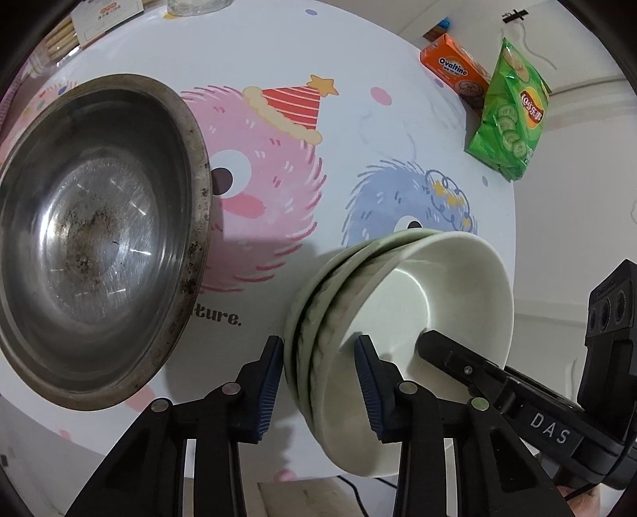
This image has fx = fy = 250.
Question: hey which is further back, the spot at x=394, y=428 or the spot at x=387, y=190
Answer: the spot at x=387, y=190

Question: Which one is closer up, the spot at x=325, y=79 or the spot at x=425, y=107?
Answer: the spot at x=325, y=79

Question: Need depth of the spot at x=191, y=154 from the camera. Answer in centimeters.
Answer: around 8.8 cm

Question: How far is the spot at x=387, y=190 from the spot at x=191, y=154? Answer in centimeters.
Answer: around 15.7 cm

Question: In this picture, how far from the camera is the spot at x=375, y=129? Answer in centimeters.
Answer: around 18.8 cm

Question: Based on this photo, what's the distance between the spot at x=375, y=129 and the spot at x=256, y=459? Answer in centimeters.
Answer: around 30.4 cm

Question: What's the straight distance from the spot at x=425, y=107 over to the spot at x=325, y=79? Answer in centimeters.
Answer: around 12.8 cm

Question: Where along the depth axis is the spot at x=256, y=459, counting from the camera? Answer in centimeters.
Answer: around 15.9 cm

